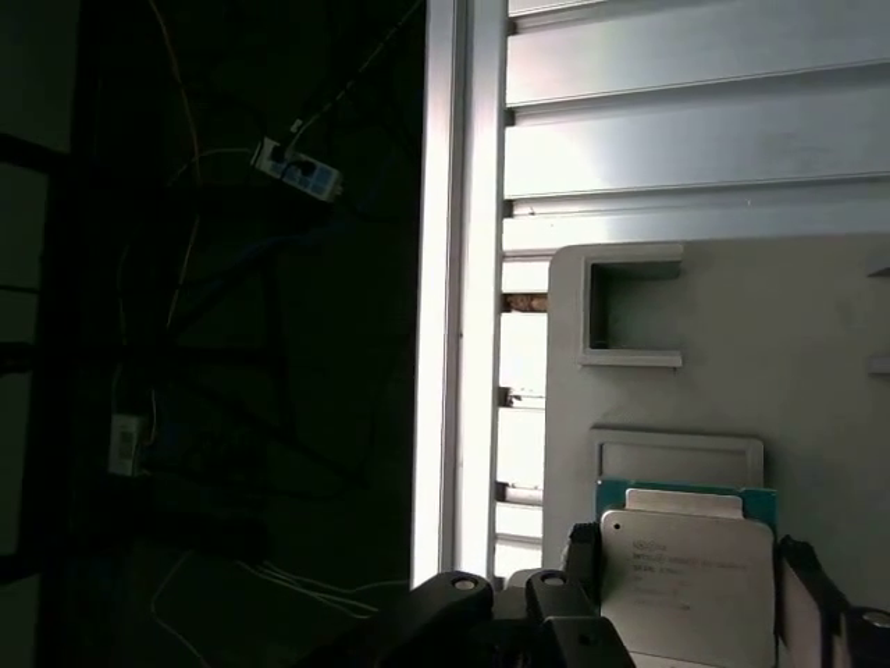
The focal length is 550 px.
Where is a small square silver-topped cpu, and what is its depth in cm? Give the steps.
Location: (687, 583)
Endpoints: (604, 581), (772, 581)
Apparent size = 772 - 604 = 168 px
Actual size ~ 3.8 cm
Depth = focal length * actual size / apparent size = 550 * 3.8 / 168 = 12.4 cm
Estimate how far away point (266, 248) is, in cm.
117.1
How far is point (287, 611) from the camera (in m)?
1.13
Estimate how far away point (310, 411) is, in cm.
111.8
